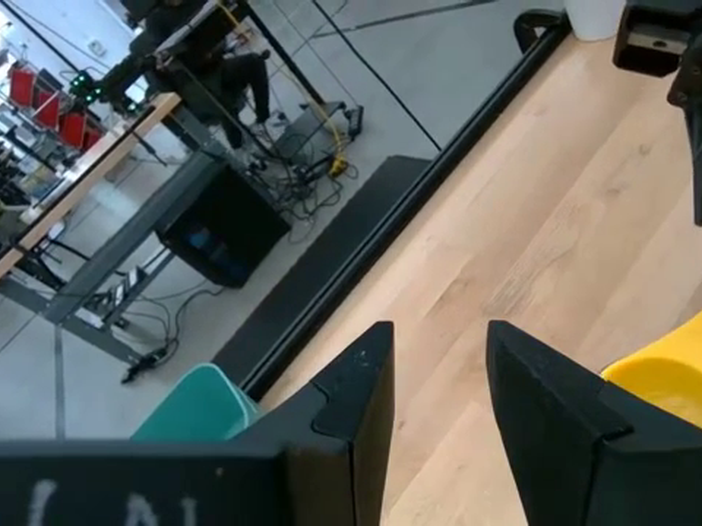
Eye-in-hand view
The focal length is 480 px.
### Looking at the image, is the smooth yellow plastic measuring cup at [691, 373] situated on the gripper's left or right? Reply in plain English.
In the photo, the smooth yellow plastic measuring cup at [691, 373] is found to the right of the gripper.

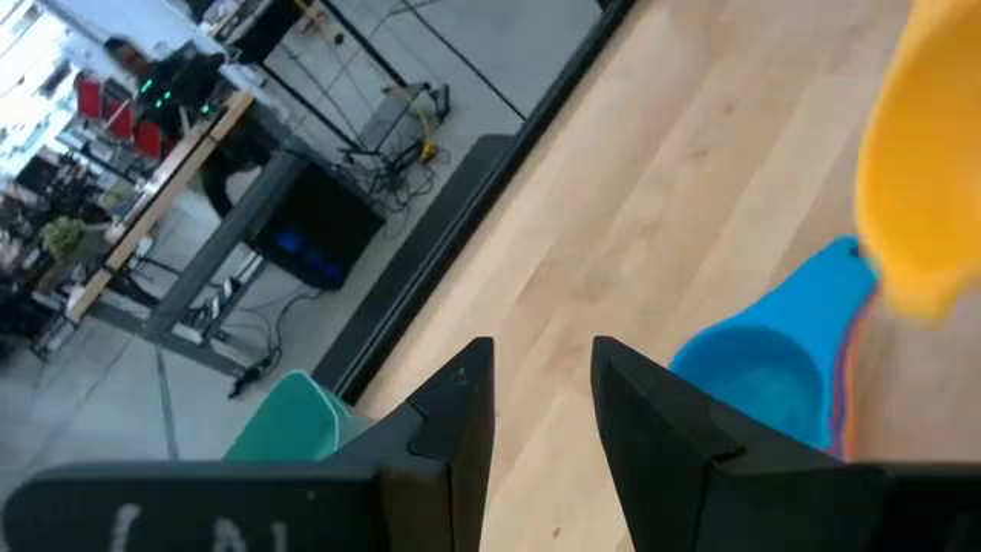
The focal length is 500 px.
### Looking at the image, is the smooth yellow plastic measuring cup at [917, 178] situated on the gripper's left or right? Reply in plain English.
In the photo, the smooth yellow plastic measuring cup at [917, 178] is found to the right of the gripper.

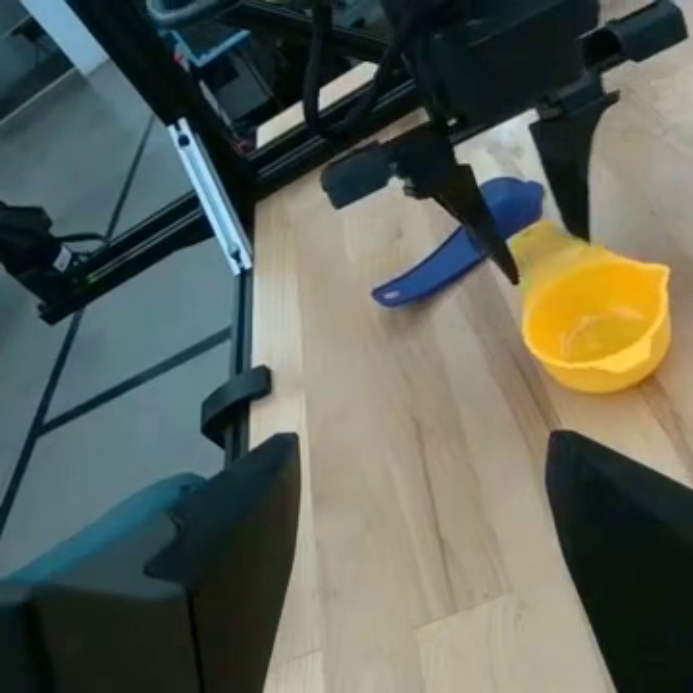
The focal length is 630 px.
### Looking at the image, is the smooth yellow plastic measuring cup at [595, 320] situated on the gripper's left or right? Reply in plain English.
In the photo, the smooth yellow plastic measuring cup at [595, 320] is found to the right of the gripper.

